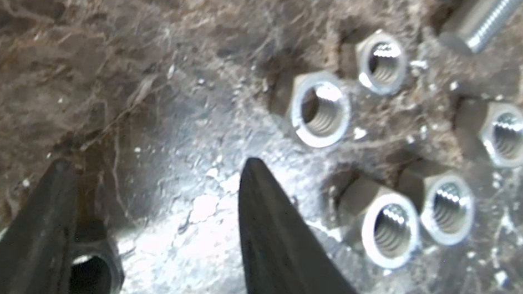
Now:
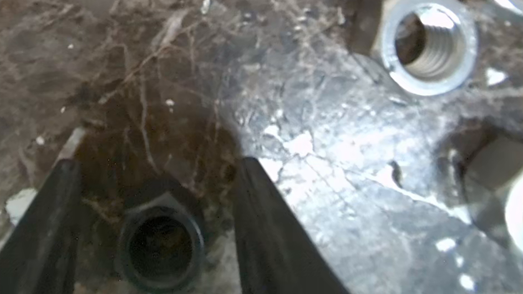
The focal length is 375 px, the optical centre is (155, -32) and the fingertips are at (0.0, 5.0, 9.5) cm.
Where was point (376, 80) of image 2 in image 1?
[286, 134]
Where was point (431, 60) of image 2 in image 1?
[321, 121]
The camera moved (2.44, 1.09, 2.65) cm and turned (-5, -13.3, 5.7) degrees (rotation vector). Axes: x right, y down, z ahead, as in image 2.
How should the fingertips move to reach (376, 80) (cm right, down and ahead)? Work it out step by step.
Match in image 1: (286, 134)
Lens distortion: small, but non-square pixels can throw off triangulation
Depth ≈ 10.0 cm
Right of the camera ≈ 5.9 cm
Down from the camera ≈ 2.8 cm
From the fingertips = (right, down, depth) − fingertips = (5.9, 2.8, 10.0) − (0.0, 5.0, 9.5) = (5.9, -2.2, 0.5) cm
Between the fingers? no
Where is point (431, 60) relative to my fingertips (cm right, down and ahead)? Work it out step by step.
Match in image 1: (321, 121)
Lens distortion: small, but non-square pixels can throw off triangulation
Depth ≈ 9.4 cm
Right of the camera = (x − centre x) × depth / focal length = (431 − 155) × 9.4 / 375 = 6.9 cm
Down from the camera = (y − centre y) × depth / focal length = (60 − (-32)) × 9.4 / 375 = 2.3 cm
From the fingertips = (right, down, depth) − fingertips = (6.9, 2.3, 9.4) − (0.0, 5.0, 9.5) = (6.9, -2.7, -0.1) cm
Between the fingers? no
